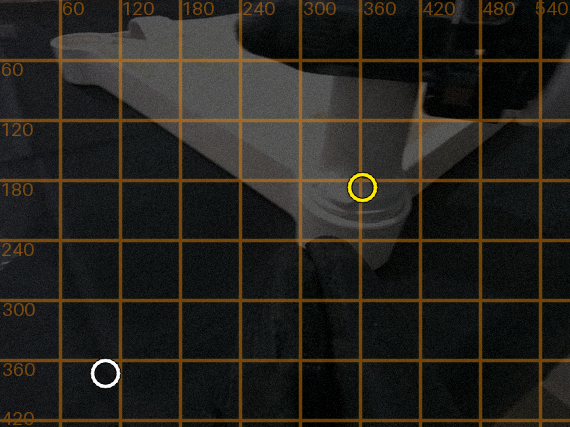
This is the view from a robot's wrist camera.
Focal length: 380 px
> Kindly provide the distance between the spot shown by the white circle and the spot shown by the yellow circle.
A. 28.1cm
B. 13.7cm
B. 13.7cm
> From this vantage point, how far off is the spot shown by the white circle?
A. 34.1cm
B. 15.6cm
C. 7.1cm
B. 15.6cm
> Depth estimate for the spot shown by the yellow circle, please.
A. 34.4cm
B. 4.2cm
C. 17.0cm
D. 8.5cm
C. 17.0cm
